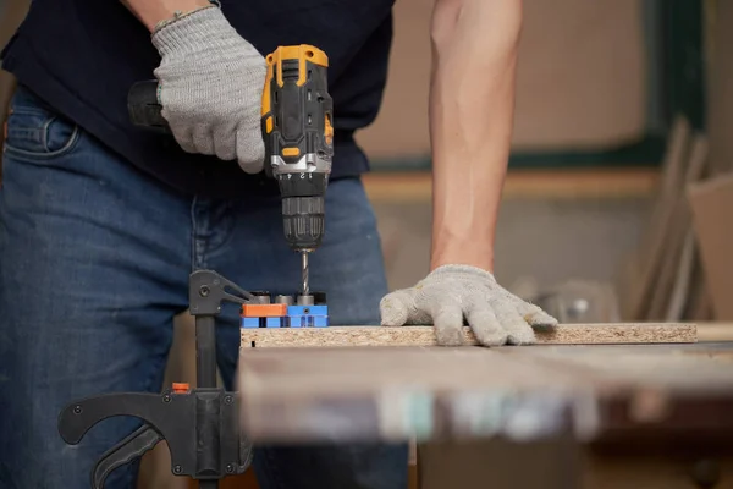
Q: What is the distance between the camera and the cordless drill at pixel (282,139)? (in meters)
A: 1.312
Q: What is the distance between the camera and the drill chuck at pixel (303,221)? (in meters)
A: 1.317
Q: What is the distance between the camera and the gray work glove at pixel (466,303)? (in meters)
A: 1.287
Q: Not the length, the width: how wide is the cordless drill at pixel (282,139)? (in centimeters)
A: 17.3
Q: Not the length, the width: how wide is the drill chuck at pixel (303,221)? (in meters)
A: 0.038
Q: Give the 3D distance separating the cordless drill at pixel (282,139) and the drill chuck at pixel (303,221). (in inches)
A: 3.1
